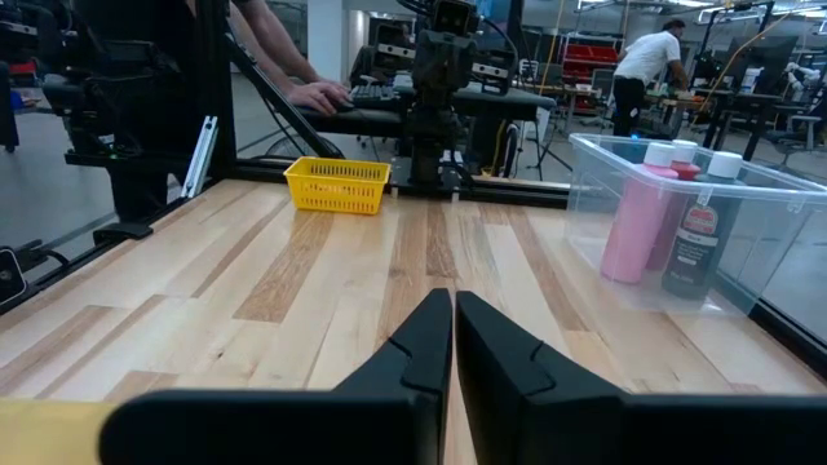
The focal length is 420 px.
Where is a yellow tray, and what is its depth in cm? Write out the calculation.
Position in the image: (334, 185)
Edges: (288, 181), (383, 189)
Apparent span = √((383 − 288)² + (189 − 181)²) = 95 px
Real span ≈ 14.1 cm
Distance from the camera = focal length × real span / apparent span = 420 × 14.1 / 95 = 62.3 cm
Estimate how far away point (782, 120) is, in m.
3.53
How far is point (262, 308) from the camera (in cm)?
40.1
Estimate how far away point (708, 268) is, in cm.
42.6
